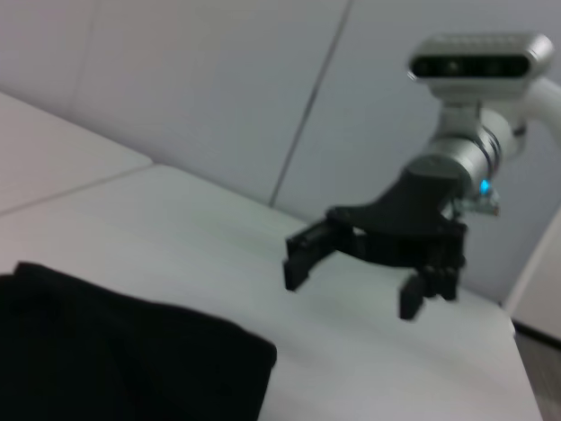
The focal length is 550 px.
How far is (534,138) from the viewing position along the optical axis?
78.3cm

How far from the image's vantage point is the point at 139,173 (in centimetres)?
82.4

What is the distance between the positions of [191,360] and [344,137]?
20.06 inches

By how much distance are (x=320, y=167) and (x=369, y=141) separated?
0.087 metres

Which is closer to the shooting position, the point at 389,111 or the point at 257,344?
the point at 257,344

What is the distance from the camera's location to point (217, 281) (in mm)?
593

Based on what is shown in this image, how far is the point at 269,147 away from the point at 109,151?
0.830ft

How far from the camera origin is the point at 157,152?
3.029 ft

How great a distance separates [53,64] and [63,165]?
0.897 ft

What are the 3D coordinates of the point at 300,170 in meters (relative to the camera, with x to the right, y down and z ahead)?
(0.032, -0.064, 0.876)

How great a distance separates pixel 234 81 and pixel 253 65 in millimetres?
40

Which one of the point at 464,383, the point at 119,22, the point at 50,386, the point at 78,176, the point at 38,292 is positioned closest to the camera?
the point at 50,386

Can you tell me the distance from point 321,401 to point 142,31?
0.661 metres

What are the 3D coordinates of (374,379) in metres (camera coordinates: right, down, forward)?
(0.088, 0.159, 0.519)

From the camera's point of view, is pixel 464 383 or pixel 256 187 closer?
pixel 464 383

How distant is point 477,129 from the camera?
466 mm

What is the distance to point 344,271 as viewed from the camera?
2.439ft

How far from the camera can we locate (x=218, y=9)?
840mm

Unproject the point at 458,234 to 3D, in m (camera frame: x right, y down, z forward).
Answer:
(0.117, 0.016, 0.364)

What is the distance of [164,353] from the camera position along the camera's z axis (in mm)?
421

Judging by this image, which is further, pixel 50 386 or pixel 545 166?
pixel 545 166

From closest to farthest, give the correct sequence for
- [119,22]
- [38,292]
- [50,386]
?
[50,386] < [38,292] < [119,22]

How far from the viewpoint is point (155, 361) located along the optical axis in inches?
16.12
